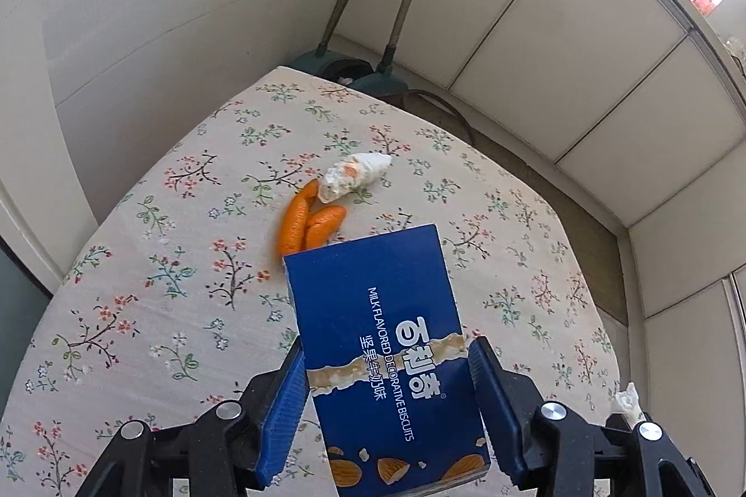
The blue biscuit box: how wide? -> about 2.0 inches
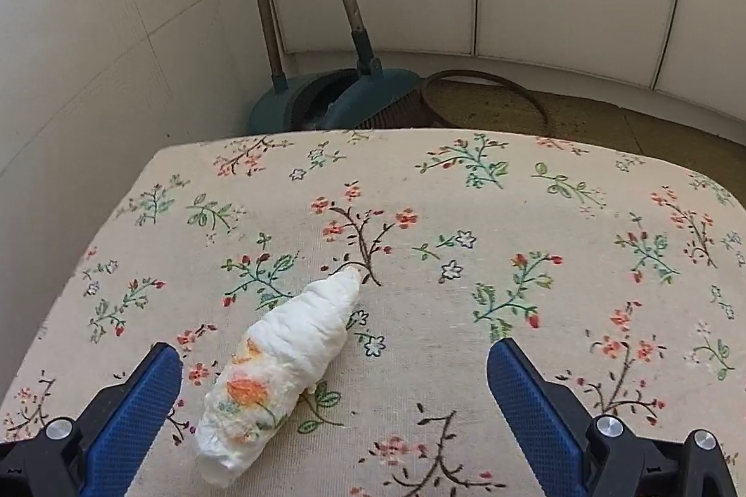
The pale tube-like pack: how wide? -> about 1.1 inches
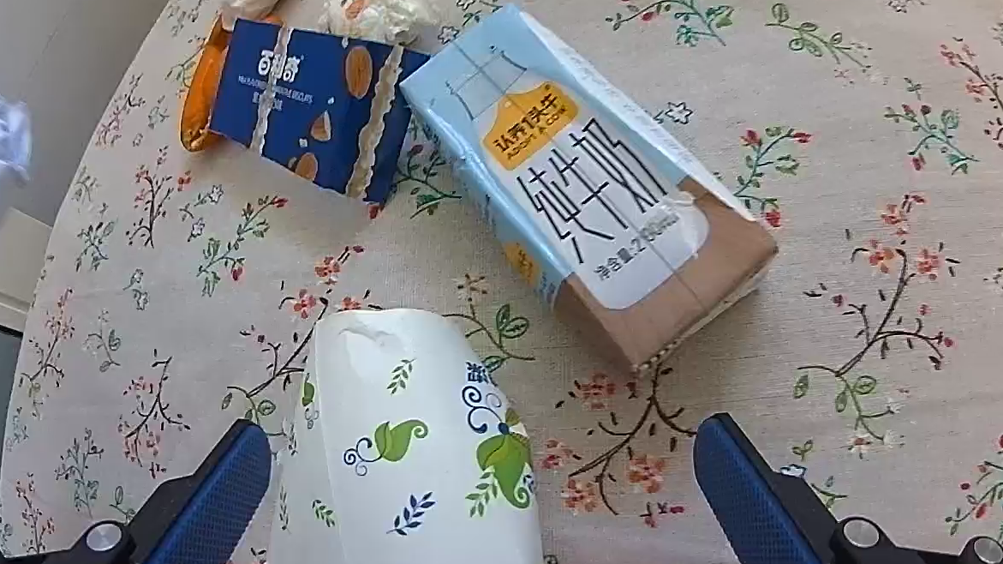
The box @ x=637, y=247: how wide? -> about 2.1 inches
